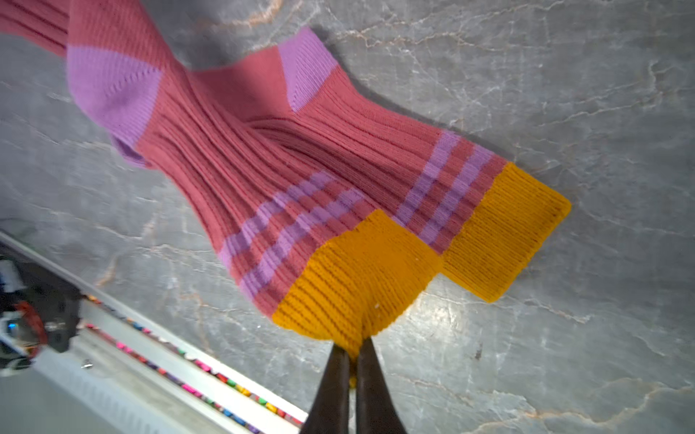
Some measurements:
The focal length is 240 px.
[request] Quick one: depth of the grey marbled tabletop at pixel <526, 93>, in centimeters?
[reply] 13.9 cm, roughly.
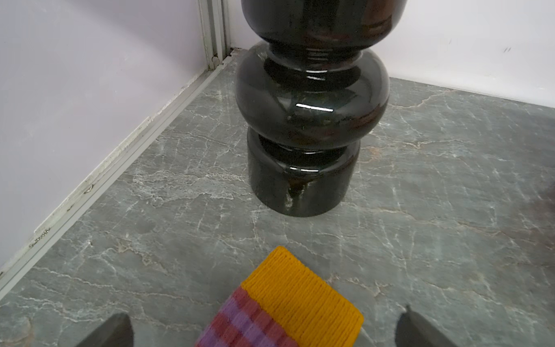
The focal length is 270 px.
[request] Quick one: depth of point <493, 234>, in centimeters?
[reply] 22.8 cm, roughly.
